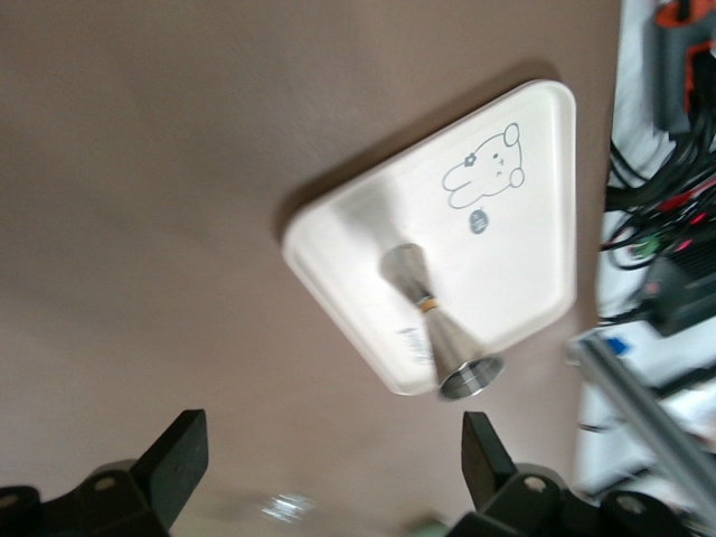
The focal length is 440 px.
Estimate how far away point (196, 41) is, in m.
0.21
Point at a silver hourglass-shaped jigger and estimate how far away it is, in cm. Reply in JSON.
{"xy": [465, 369], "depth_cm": 27.6}
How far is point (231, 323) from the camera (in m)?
0.34
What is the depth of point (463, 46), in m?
0.25
